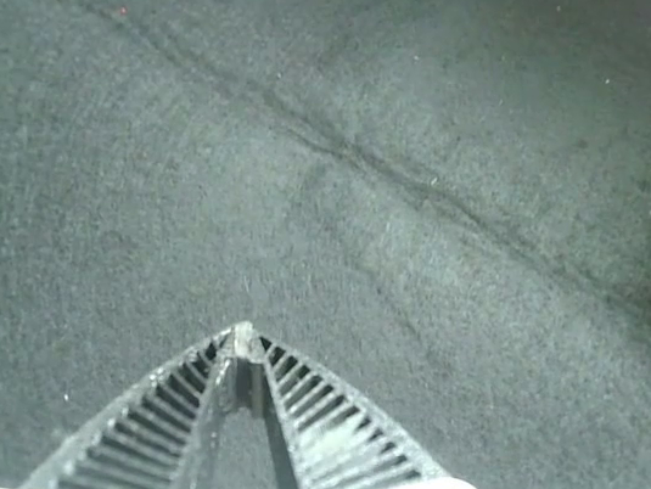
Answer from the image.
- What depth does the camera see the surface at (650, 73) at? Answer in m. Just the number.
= 0.305
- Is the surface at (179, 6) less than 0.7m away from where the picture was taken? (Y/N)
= Y.
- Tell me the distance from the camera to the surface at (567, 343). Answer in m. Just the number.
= 0.216
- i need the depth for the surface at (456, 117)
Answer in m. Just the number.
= 0.272
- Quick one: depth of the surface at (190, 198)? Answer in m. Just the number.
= 0.236
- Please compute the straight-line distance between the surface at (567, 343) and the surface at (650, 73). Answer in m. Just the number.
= 0.177
